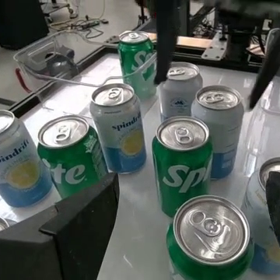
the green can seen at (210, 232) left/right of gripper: Right.
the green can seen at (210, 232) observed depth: 18.0 centimeters.
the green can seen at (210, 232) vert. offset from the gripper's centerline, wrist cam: Down: 6.7 centimeters.
